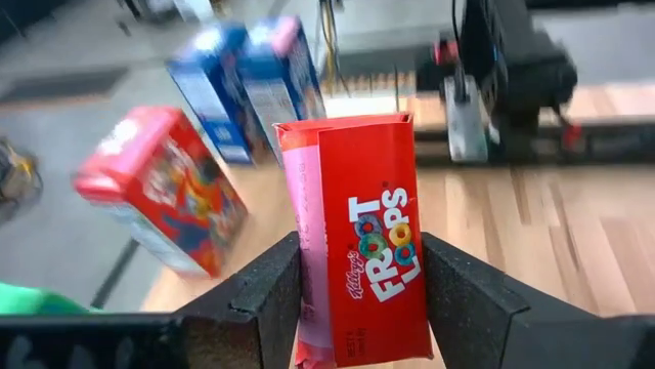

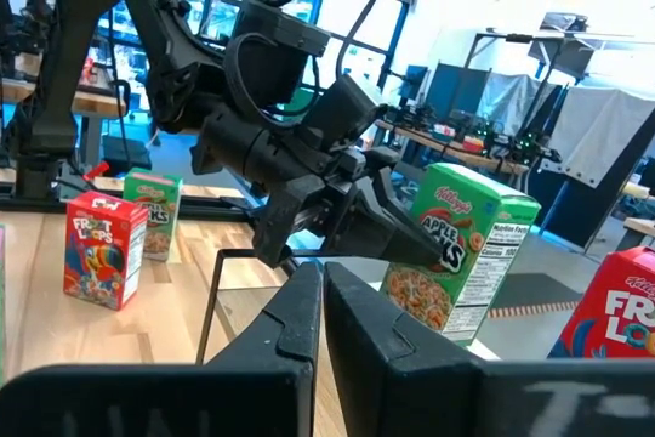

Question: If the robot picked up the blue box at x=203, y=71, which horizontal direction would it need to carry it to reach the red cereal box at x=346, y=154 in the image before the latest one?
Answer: right

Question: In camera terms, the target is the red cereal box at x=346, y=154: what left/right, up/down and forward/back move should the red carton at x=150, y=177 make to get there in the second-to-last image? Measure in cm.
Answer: right by 11.6 centimetres, up by 0.3 centimetres, back by 11.8 centimetres

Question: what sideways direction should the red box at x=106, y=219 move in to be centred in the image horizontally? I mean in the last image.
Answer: right

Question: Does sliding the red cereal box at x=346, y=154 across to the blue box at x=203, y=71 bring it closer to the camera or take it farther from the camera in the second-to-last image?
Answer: farther

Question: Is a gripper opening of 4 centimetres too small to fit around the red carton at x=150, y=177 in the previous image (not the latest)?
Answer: yes

